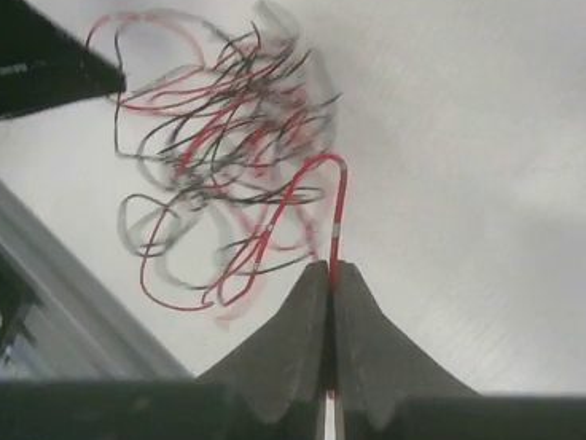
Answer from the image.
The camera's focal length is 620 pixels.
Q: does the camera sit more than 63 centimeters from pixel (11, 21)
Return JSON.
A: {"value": false}
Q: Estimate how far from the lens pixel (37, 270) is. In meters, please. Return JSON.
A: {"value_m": 0.483}
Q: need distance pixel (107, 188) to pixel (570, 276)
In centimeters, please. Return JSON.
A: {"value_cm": 30.9}
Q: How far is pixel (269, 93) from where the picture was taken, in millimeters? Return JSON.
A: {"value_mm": 375}
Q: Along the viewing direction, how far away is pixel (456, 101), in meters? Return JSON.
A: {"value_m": 0.321}
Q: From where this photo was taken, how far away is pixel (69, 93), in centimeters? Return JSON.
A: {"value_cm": 32.1}
